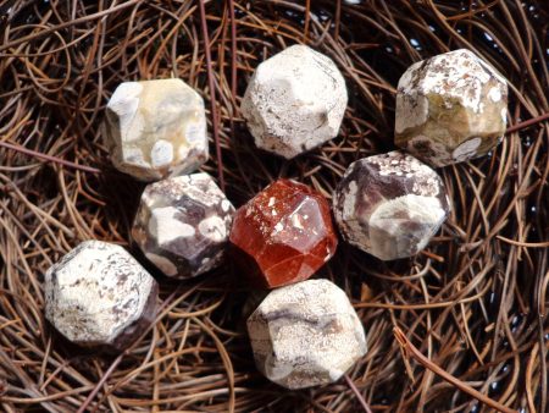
Side to side, the width of the translucent orange gemstone is about 19 mm.
In the real scene, the translucent orange gemstone at (283, 235) and the tan stone bead at (389, 205) are separated by 19 mm, point to point.
The breadth of the faceted nugget bead at (305, 335) is about 19 mm.
The tan stone bead at (389, 205) measures 20 mm across.
